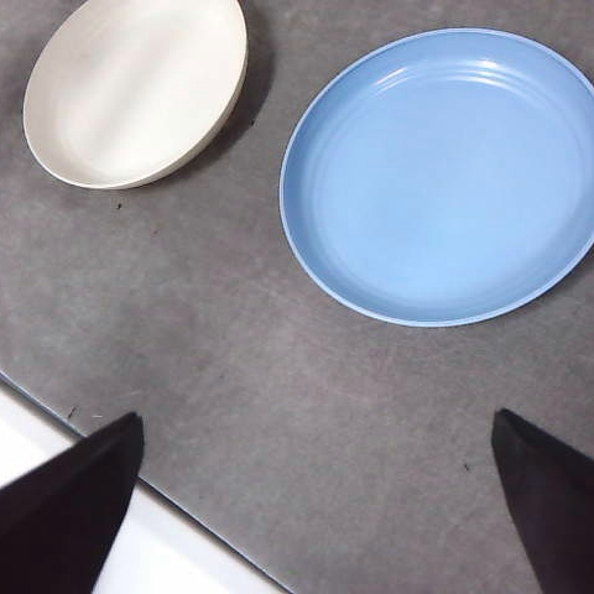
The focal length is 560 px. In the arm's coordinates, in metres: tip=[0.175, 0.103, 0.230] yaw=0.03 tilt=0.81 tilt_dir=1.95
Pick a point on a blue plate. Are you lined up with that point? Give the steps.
Blue plate: at (451, 173)
Where the gripper would land if it went straight down: (443, 485)
Error right in the image ≈ 0.021 m
Error up in the image ≈ 0.187 m
Image right, in the arm's axes = (cos(yaw), sin(yaw)) = (cos(0.03), sin(0.03)) = (1.000, 0.030)
Image up, in the arm's axes = (-sin(yaw), cos(yaw)) = (-0.030, 1.000)
Move = error right × image right + error up × image up = 0.021 × (1.000, 0.030) + 0.187 × (-0.030, 1.000) = (0.015, 0.188) m
New position = tip + move = (0.175, 0.103) + (0.015, 0.188) = (0.190, 0.291) m
Length of the move = √(0.015² + 0.188²) = 0.189 m
Lined up (within 0.02 m)? 0.189 ≥ 0.02, so no
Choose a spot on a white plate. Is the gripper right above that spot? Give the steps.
White plate: at (136, 87)
Where the gripper would land if it went straight down: (443, 485)
Error right in the image ≈ -0.220 m
Error up in the image ≈ 0.309 m
Image right, in the arm's axes = (cos(yaw), sin(yaw)) = (cos(0.03), sin(0.03)) = (1.000, 0.030)
Image up, in the arm's axes = (-sin(yaw), cos(yaw)) = (-0.030, 1.000)
Move = error right × image right + error up × image up = -0.220 × (1.000, 0.030) + 0.309 × (-0.030, 1.000) = (-0.229, 0.302) m
New position = tip + move = (0.175, 0.103) + (-0.229, 0.302) = (-0.054, 0.405) m
Length of the move = √((-0.229)² + 0.302²) = 0.379 m
Lined up (within 0.02 m)? 0.379 ≥ 0.02, so no
